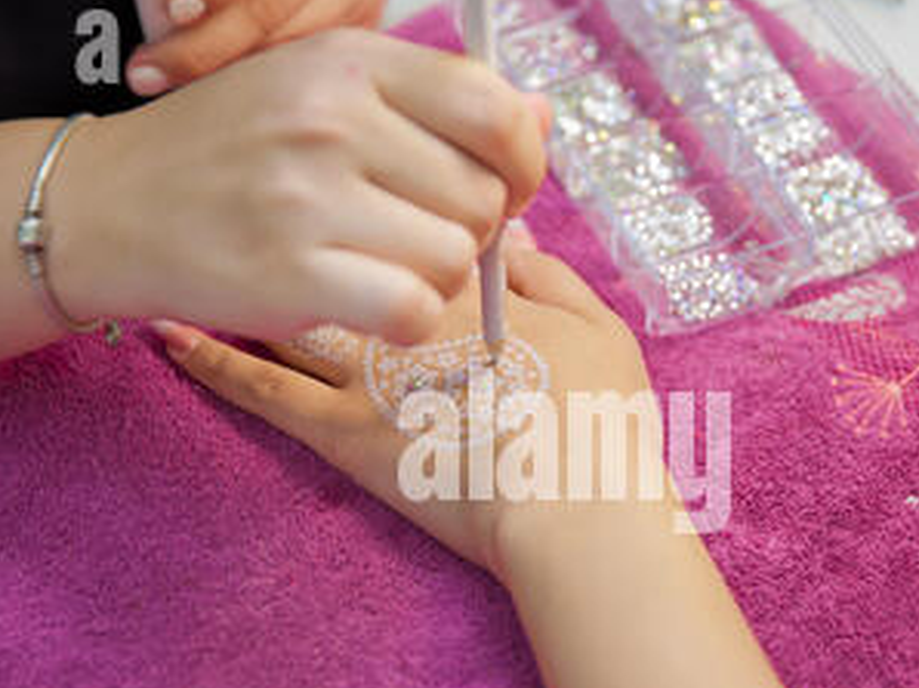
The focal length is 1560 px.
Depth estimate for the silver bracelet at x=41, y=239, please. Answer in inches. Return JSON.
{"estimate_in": 17.8}
